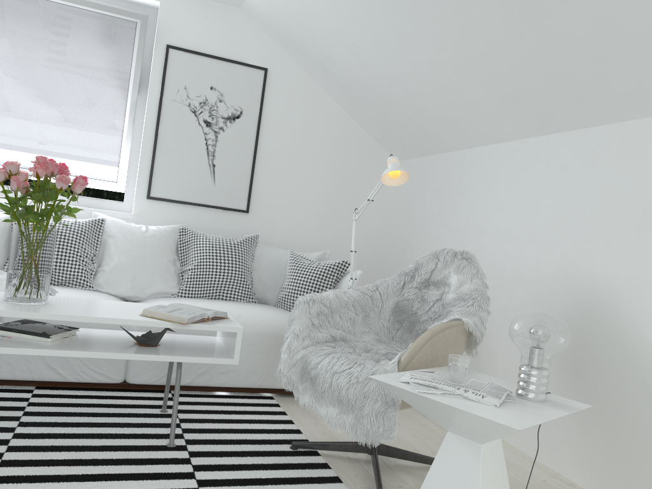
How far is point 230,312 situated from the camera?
3192 millimetres

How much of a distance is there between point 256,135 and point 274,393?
1896 mm

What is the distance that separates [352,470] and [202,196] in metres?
2.35

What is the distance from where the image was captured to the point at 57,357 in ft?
9.13

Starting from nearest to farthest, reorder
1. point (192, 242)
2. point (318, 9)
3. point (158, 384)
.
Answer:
point (158, 384), point (318, 9), point (192, 242)

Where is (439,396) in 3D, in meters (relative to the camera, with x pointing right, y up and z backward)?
(0.33, -0.45, -1.66)

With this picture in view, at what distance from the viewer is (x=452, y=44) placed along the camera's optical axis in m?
2.83

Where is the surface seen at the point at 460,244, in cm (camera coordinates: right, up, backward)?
(85, 0, -358)

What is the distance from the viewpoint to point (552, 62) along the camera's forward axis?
97.8 inches

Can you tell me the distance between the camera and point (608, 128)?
2583 mm

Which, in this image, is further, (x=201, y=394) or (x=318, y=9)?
(x=318, y=9)

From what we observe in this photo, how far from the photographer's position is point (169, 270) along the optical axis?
136 inches

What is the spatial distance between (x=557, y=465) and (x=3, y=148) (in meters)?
4.01

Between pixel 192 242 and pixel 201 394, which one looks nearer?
pixel 201 394

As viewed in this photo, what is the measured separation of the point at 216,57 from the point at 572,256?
2.73m

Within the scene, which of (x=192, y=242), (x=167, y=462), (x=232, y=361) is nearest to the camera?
(x=167, y=462)

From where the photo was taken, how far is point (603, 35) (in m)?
2.18

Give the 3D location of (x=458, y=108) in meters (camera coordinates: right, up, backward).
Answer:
(0.77, 0.79, -3.30)

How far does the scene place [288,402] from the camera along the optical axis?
3.13m

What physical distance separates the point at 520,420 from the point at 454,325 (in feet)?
2.21

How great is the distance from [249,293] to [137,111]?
1.56 metres

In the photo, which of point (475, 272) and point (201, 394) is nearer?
point (475, 272)

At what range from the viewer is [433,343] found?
2095mm
